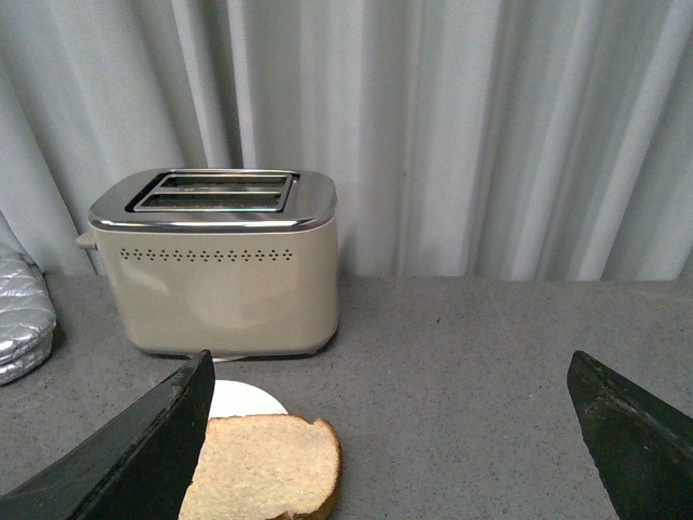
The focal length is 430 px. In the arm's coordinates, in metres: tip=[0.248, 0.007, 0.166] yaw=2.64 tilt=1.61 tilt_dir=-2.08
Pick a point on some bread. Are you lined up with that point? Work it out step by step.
Bread: pixel (265, 466)
Spot straight below the gripper: below the image
Error right in the image ≈ -0.083 m
Error up in the image ≈ 0.163 m
Image right, in the arm's axes = (cos(yaw), sin(yaw)) = (cos(2.64), sin(2.64)) = (-0.877, 0.481)
Image up, in the arm's axes = (-sin(yaw), cos(yaw)) = (-0.481, -0.877)
Move = error right · image right + error up · image up = -0.083 · (-0.877, 0.481) + 0.163 · (-0.481, -0.877) = (-0.006, -0.183) m
Target = tip + move = (0.248, 0.007) + (-0.006, -0.183) = (0.242, -0.176) m
Length of the move = √((-0.006)² + (-0.183)²) = 0.183 m
Lined up (within 0.02 m)? 0.183 ≥ 0.02, so no
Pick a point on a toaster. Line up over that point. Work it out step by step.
Toaster: pixel (220, 257)
Spot straight below the gripper: below the image
Error right in the image ≈ -0.135 m
Error up in the image ≈ 0.297 m
Image right, in the arm's axes = (cos(yaw), sin(yaw)) = (cos(2.64), sin(2.64)) = (-0.877, 0.481)
Image up, in the arm's axes = (-sin(yaw), cos(yaw)) = (-0.481, -0.877)
Move = error right · image right + error up · image up = -0.135 · (-0.877, 0.481) + 0.297 · (-0.481, -0.877) = (-0.024, -0.325) m
Target = tip + move = (0.248, 0.007) + (-0.024, -0.325) = (0.224, -0.318) m
Length of the move = √((-0.024)² + (-0.325)²) = 0.326 m
Lined up before the move (within 0.02 m)? 0.326 ≥ 0.02, so no
